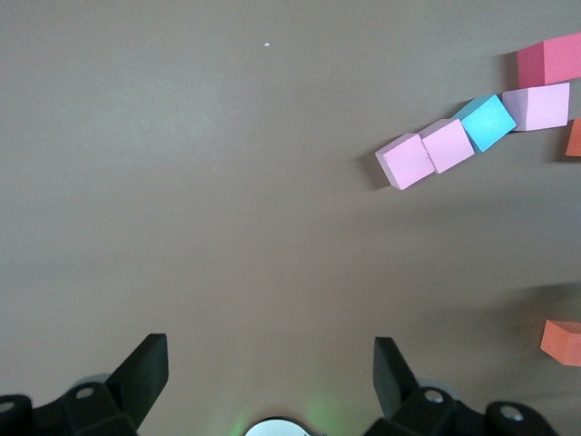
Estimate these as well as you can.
If the image were displayed upside down on a monitor, which of the light blue foam cube seen at x=485, y=117 or the orange block seen at x=561, y=336 would a viewer see further up the screen?
A: the orange block
B: the light blue foam cube
A
If this photo were placed immediately to the right of another photo, would the lilac-pink block seen at x=537, y=108 be closer to the join than to this photo's outer edge?
A: yes
B: no
B
On the horizontal interval spanning the centers of the orange block seen at x=561, y=336 and the pink block seen at x=404, y=159, which end, right or left, is the orange block seen at x=561, y=336 at?
A: right
B: left
A
If a sideways scanning beam hits the lilac-pink block seen at x=537, y=108 after the pink block seen at x=404, y=159, is it travelling toward the right or left?
A: left
B: right
B
